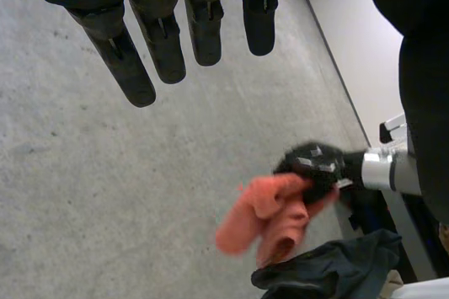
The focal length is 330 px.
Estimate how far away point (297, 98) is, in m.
1.829
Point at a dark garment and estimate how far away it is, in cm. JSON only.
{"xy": [341, 275], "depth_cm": 52.1}
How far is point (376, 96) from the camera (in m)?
2.531
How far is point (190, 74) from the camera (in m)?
1.137
